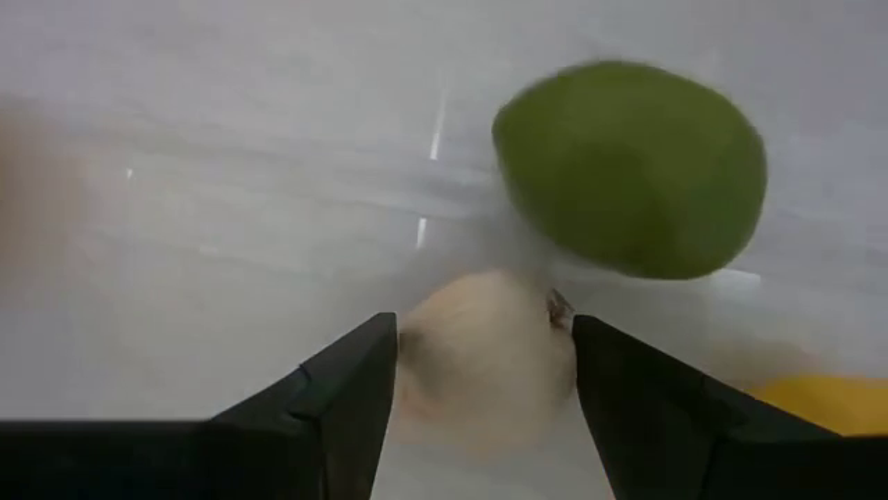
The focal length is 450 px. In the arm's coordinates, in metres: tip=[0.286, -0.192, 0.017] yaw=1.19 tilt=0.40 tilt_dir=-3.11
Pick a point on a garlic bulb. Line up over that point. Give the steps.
Garlic bulb: at (484, 364)
Where the gripper would land: (490, 329)
Offset right in the picture ≈ -0.001 m
Offset up in the picture ≈ -0.008 m
Picture right, in the arm's axes = (cos(yaw), sin(yaw)) = (cos(1.19), sin(1.19)) = (0.372, 0.928)
Picture up, in the arm's axes = (-sin(yaw), cos(yaw)) = (-0.928, 0.372)
Move = offset right × picture right + offset up × picture up = -0.001 × (0.372, 0.928) + (-0.008) × (-0.928, 0.372) = (0.007, -0.004) m
Target = tip + move = (0.286, -0.192) + (0.007, -0.004) = (0.293, -0.196) m
Distance to move = √(0.007² + (-0.004)²) = 0.008 m
Lined up before the move (within 0.02 m)? 0.008 < 0.02, so yes
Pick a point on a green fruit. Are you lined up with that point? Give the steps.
Green fruit: at (632, 165)
Where the gripper would land: (490, 329)
Offset right in the picture ≈ 0.029 m
Offset up in the picture ≈ 0.036 m
Picture right, in the arm's axes = (cos(yaw), sin(yaw)) = (cos(1.19), sin(1.19)) = (0.372, 0.928)
Picture up, in the arm's axes = (-sin(yaw), cos(yaw)) = (-0.928, 0.372)
Move = offset right × picture right + offset up × picture up = 0.029 × (0.372, 0.928) + 0.036 × (-0.928, 0.372) = (-0.023, 0.040) m
Target = tip + move = (0.286, -0.192) + (-0.023, 0.040) = (0.263, -0.152) m
Distance to move = √((-0.023)² + 0.040²) = 0.046 m
Lined up (within 0.02 m)? 0.046 ≥ 0.02, so no
